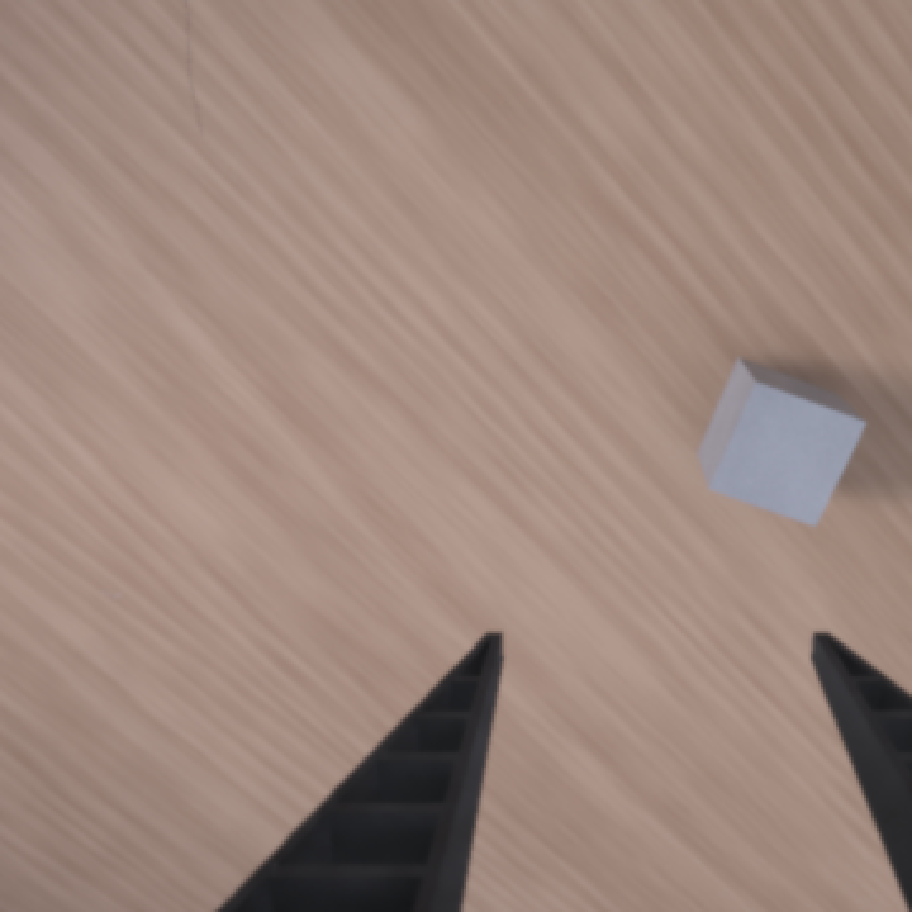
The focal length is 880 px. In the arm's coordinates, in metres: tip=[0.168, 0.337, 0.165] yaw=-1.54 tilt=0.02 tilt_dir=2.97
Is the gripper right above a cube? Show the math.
Cube: pixel (779, 442)
Spot straight below the gripper: (633, 443)
Gap right in the image ≈ 0.035 m
Gap up in the image ≈ 0.009 m
Image right, in the arm's axes = (cos(yaw), sin(yaw)) = (cos(-1.54), sin(-1.54)) = (0.031, -1.000)
Image up, in the arm's axes = (-sin(yaw), cos(yaw)) = (1.000, 0.031)
Move = gap right * image right + gap up * image up = 0.035 * (0.031, -1.000) + 0.009 * (1.000, 0.031) = (0.010, -0.035) m
New position = tip + move = (0.168, 0.337) + (0.010, -0.035) = (0.178, 0.302) m
Distance to move = sqrt(0.010^2 + (-0.035)^2) = 0.036 m
Lined up (within 0.02 m)? 0.036 >= 0.02, so no
